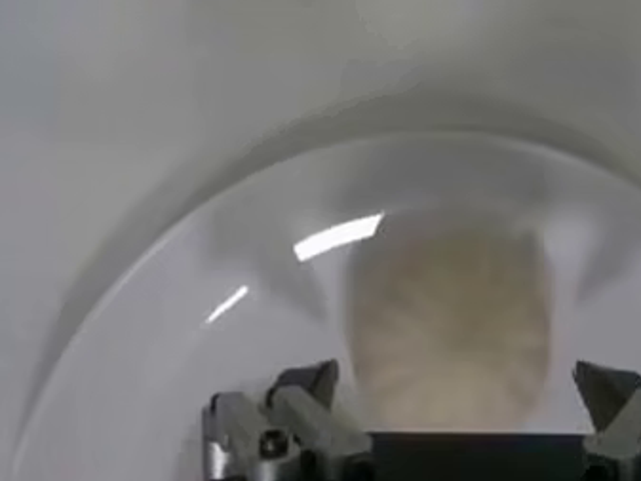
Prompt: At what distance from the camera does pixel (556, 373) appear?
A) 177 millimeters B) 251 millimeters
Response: B)

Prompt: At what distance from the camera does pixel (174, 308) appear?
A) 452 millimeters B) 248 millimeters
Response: B)

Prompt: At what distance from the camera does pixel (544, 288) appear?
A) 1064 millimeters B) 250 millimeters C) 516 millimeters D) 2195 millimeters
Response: B)

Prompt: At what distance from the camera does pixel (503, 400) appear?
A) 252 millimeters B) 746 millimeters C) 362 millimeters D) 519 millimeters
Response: A)

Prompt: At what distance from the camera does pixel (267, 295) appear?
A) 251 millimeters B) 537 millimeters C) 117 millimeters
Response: A)

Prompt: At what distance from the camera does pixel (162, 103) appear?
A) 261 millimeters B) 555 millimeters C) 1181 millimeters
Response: A)

